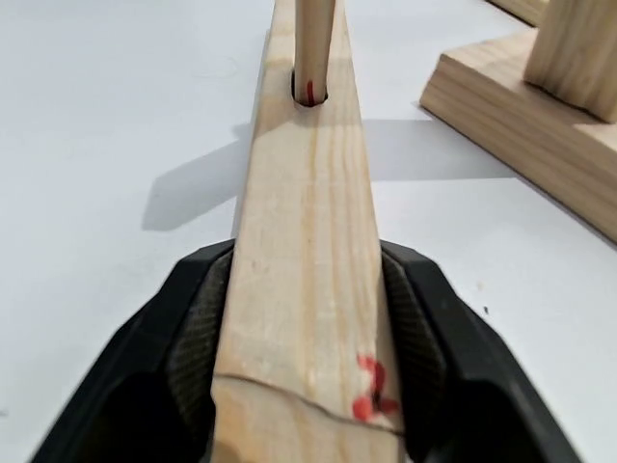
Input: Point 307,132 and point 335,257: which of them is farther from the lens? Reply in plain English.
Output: Looks like point 307,132.
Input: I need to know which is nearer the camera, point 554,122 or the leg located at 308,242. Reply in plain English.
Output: The leg located at 308,242 is in front.
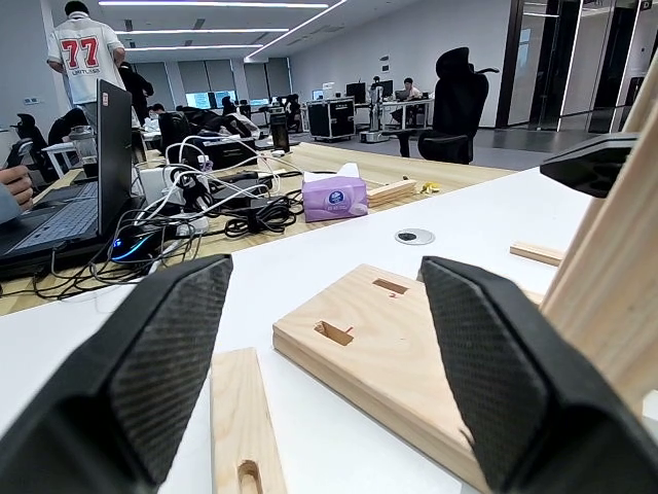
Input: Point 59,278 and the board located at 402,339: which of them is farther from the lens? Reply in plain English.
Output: Looks like point 59,278.
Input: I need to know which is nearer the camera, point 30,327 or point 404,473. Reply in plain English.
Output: Point 404,473 is in front.
